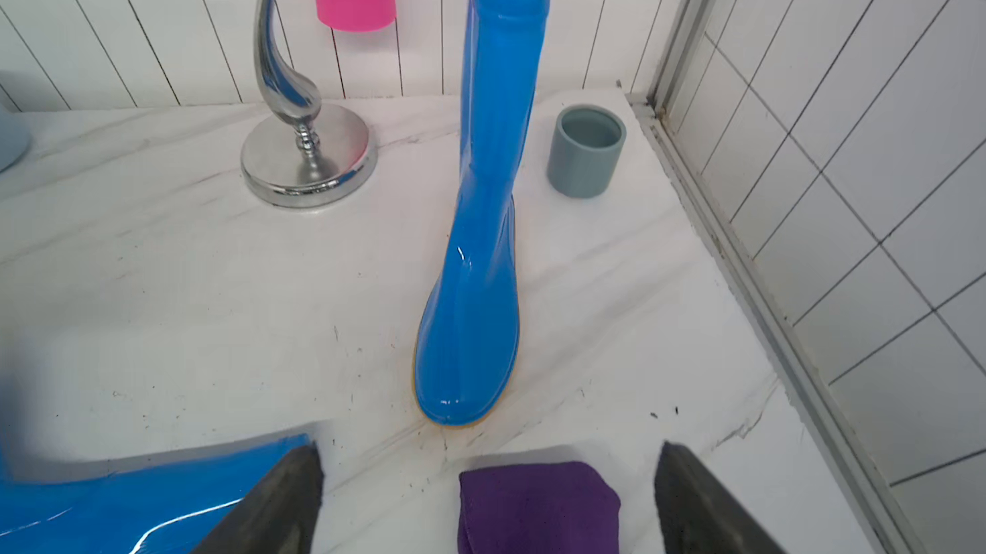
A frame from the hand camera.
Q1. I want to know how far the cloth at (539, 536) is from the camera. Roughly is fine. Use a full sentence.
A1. Judging by eye, the cloth at (539, 536) is 0.27 m from the camera.

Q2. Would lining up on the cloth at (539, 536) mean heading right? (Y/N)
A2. Y.

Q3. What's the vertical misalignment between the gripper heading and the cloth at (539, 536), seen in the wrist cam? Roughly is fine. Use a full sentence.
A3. To bring the jaws onto the cloth at (539, 536) vertically in the wrist view, the gripper should travel 0.20 m down.

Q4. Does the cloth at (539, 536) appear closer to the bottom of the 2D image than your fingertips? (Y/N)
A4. Y.

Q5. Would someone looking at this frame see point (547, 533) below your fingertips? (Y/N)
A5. Y.

